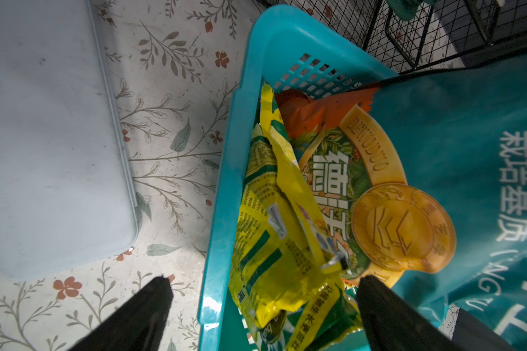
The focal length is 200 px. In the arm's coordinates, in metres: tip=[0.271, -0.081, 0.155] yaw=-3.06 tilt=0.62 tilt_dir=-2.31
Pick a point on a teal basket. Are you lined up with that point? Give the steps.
Teal basket: at (298, 56)
Spot straight below the gripper: (234, 253)
Error right in the picture ≈ 0.061 m
Error up in the picture ≈ 0.134 m
Picture right, in the arm's axes = (cos(yaw), sin(yaw)) = (cos(-3.06), sin(-3.06)) = (-0.997, -0.082)
Picture up, in the arm's axes = (-sin(yaw), cos(yaw)) = (0.082, -0.997)
Move = error right · picture right + error up · picture up = 0.061 · (-0.997, -0.082) + 0.134 · (0.082, -0.997) = (-0.050, -0.139) m
Goal = tip + move = (0.271, -0.081) + (-0.050, -0.139) = (0.221, -0.220) m
Distance to move = √((-0.050)² + (-0.139)²) = 0.148 m
Lined up (within 0.02 m)? 0.148 ≥ 0.02, so no
